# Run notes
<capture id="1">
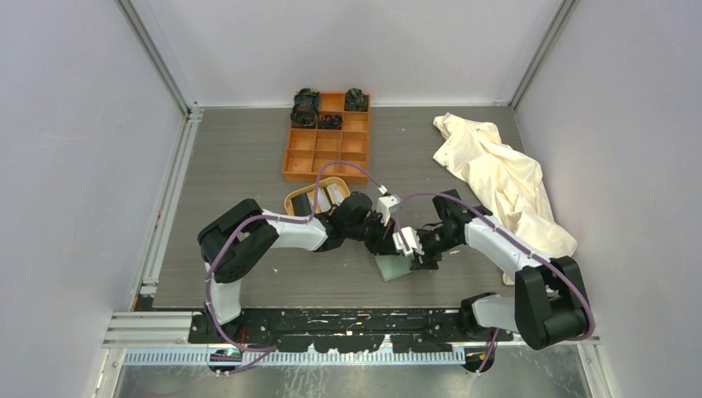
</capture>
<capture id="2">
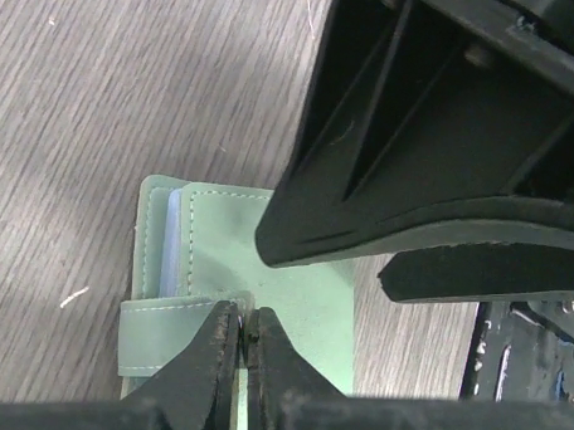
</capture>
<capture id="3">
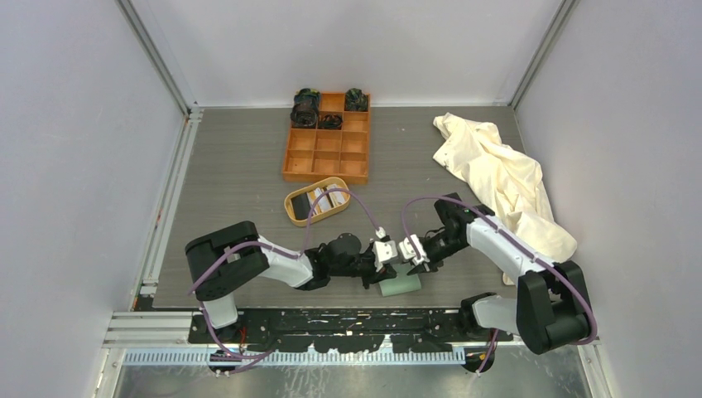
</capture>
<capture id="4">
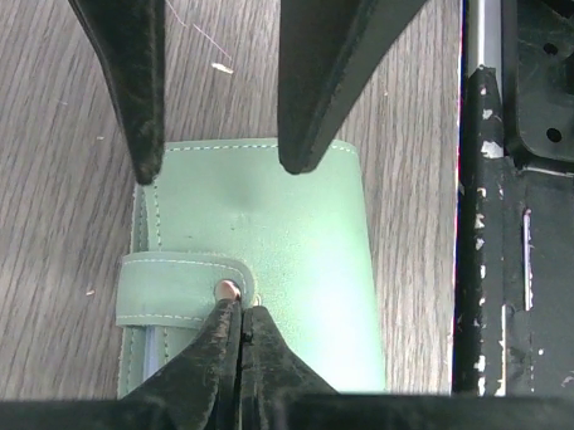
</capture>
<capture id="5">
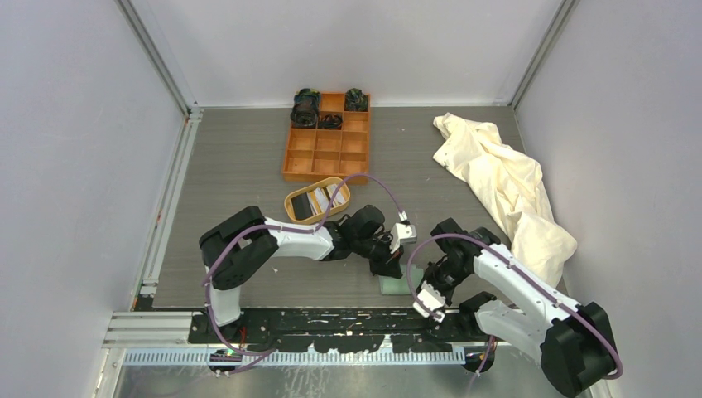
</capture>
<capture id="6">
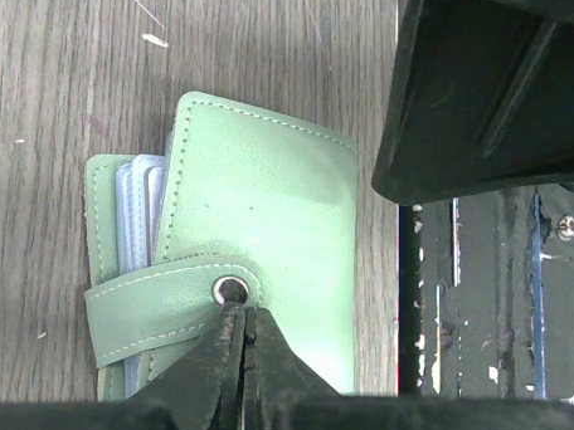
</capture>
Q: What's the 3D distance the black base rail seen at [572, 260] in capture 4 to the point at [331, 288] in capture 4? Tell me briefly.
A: Around 10.4 centimetres, point to point.
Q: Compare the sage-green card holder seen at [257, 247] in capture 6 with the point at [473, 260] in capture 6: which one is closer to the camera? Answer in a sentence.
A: That's the sage-green card holder seen at [257, 247] in capture 6.
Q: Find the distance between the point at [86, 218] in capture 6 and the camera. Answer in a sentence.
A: It's roughly 15.9 centimetres from the lens.
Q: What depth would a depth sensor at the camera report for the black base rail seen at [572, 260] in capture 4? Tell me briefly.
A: Approximately 20.9 centimetres.
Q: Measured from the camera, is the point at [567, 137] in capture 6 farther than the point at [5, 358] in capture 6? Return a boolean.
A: False
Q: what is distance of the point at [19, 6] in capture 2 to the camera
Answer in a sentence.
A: Its depth is about 15.9 centimetres.
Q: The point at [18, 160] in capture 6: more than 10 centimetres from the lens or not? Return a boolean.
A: True
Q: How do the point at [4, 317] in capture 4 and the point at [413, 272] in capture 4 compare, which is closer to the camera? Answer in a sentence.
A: The point at [4, 317] in capture 4 sits closer.
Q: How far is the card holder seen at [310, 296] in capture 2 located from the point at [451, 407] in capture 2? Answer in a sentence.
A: I get 14.1 centimetres.
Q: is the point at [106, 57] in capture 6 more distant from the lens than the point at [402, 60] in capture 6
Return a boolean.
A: True
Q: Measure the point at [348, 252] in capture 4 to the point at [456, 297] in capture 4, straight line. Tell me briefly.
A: Somewhere around 5.4 centimetres.
